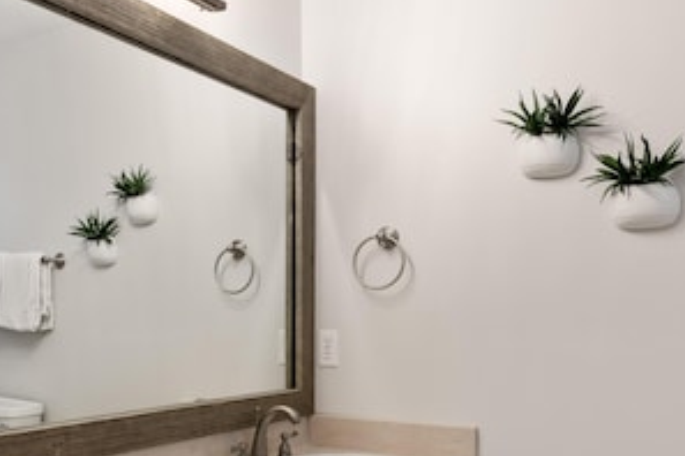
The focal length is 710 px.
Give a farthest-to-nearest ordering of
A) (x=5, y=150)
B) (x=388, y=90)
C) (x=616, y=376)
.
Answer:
(x=388, y=90)
(x=616, y=376)
(x=5, y=150)

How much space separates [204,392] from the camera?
1.93 metres

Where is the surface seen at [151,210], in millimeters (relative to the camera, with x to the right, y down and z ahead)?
(-508, -46, 1845)

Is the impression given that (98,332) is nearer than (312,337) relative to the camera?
Yes

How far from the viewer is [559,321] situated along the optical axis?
201 cm

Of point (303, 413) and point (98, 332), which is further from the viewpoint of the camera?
point (303, 413)

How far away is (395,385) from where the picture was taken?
7.21 ft

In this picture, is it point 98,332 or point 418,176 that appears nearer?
point 98,332

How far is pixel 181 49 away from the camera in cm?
191

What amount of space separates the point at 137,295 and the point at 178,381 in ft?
0.86

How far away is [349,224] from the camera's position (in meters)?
2.34

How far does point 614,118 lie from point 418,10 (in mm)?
660

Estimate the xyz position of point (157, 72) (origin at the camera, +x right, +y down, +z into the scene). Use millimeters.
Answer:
(-489, -404, 1877)

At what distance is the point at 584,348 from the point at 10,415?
145cm

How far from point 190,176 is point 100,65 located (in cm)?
42

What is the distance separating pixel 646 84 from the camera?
1993mm

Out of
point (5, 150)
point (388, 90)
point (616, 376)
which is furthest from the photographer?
point (388, 90)

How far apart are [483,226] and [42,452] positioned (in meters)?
1.35

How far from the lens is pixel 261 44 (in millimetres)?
2293

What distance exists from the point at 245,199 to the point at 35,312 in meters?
0.87

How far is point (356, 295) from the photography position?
7.53ft

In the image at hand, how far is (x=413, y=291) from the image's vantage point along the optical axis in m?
2.20

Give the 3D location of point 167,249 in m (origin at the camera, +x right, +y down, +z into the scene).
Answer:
(-0.48, 0.06, 1.90)
